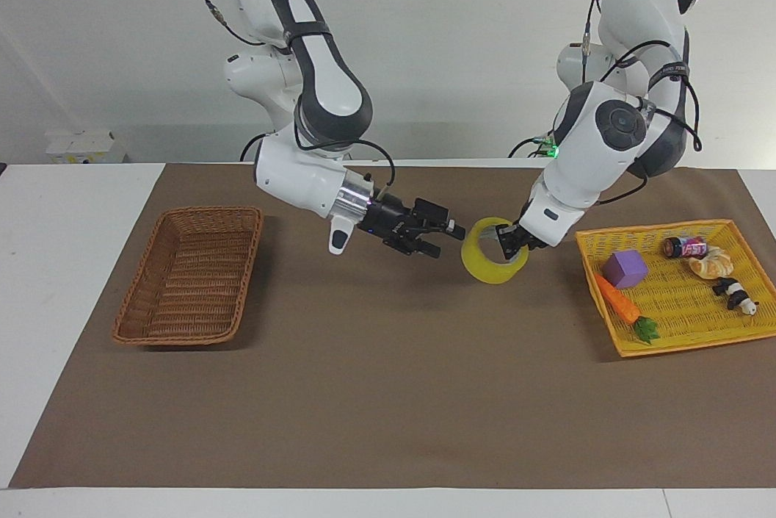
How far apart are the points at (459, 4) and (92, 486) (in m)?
1.570
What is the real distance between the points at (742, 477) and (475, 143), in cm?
153.5
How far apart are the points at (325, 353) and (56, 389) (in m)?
0.506
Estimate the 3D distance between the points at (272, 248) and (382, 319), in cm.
33.1
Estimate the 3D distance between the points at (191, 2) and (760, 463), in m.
1.934
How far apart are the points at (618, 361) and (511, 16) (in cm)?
120.4
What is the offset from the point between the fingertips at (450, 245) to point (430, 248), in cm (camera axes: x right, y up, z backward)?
-3.5, -0.6, -3.1
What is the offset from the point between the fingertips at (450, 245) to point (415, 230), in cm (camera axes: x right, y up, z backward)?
-5.9, 2.3, 5.4
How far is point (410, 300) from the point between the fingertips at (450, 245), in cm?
24.7
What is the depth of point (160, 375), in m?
0.888
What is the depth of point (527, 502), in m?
0.773
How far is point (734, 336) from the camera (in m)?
0.931
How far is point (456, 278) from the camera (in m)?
1.036
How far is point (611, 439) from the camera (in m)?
0.837
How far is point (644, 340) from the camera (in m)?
0.917
